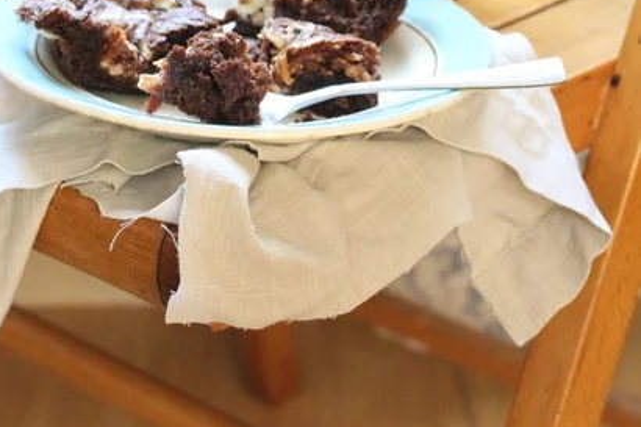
| 3D dist the beige linen cloth at (269, 211) to the dessert on plate at (114, 13) | 10.1 cm. |
| estimated depth of the dessert on plate at (114, 13) | 70.6 cm. |
| less depth (the point at (139, 158) vs the point at (89, 307)) | The point at (139, 158). |
| the beige linen cloth at (269, 211) z distance from camera | 66.0 cm. |
| the point at (152, 279) depth estimate | 66.0 cm. |
| spatial distance the point at (152, 279) to the point at (366, 108) | 9.8 cm. |
